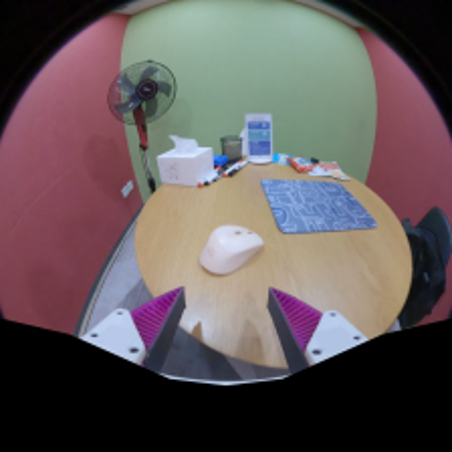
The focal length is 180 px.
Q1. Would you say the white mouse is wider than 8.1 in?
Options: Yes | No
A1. No

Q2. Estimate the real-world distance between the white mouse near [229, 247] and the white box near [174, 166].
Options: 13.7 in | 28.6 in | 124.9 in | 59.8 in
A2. 13.7 in

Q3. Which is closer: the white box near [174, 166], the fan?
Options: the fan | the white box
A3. the white box

